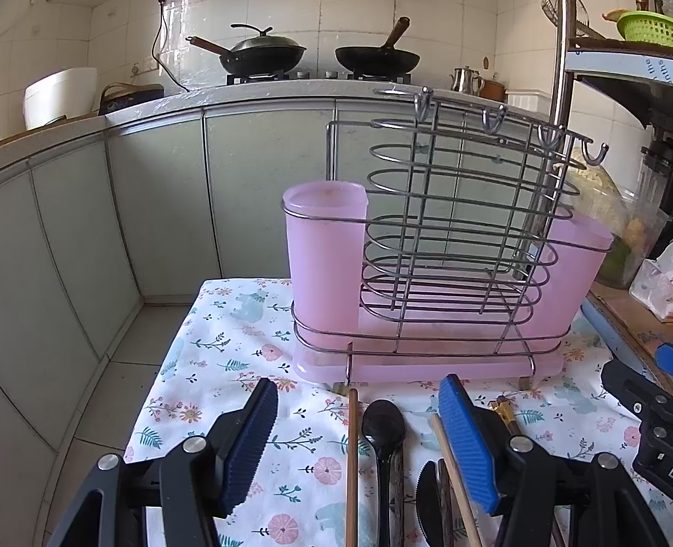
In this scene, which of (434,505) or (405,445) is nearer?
(434,505)

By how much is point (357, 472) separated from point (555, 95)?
63.6 centimetres

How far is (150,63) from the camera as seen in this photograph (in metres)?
1.08

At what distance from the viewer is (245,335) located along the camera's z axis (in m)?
0.32

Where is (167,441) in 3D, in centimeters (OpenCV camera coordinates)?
(-14.1, 13.2, 20.6)

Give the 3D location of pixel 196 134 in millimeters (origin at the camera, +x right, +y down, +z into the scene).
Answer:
(-421, -420, 824)

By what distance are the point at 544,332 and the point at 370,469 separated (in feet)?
0.64

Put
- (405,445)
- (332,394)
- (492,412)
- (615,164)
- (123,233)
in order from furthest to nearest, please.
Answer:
(123,233) → (615,164) → (332,394) → (405,445) → (492,412)

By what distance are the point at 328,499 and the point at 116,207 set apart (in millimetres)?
1123

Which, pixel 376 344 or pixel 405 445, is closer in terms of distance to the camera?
pixel 405 445

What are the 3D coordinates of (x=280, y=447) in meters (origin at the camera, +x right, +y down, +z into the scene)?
(-0.045, 0.133, 0.216)

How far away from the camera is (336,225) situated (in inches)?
7.88

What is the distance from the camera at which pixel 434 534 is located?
0.481 ft

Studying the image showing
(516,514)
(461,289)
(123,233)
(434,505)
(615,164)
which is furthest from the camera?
(123,233)

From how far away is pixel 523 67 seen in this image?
0.94 meters

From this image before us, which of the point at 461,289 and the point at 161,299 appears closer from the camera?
the point at 461,289

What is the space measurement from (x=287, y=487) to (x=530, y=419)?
0.22 m

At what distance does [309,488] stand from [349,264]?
0.16 meters

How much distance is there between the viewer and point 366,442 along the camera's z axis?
0.22 metres

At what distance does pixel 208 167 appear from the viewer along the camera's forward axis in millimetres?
877

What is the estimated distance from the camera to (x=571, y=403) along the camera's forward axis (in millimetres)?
233

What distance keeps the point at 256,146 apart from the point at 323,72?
25.64 inches

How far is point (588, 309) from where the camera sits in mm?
372
